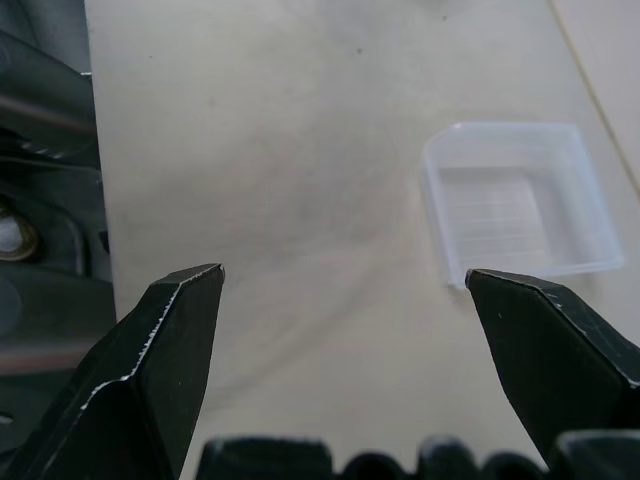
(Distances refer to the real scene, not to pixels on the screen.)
The distance separating pixel (199,122) and pixel (105,63) is roughly 7 centimeters.
The camera depth at pixel (105,63) is 24 centimeters.
From the viewpoint of this photo, pixel (290,38) is 28 centimeters away.
The z-distance from the camera to pixel (322,136) is 26 centimeters.
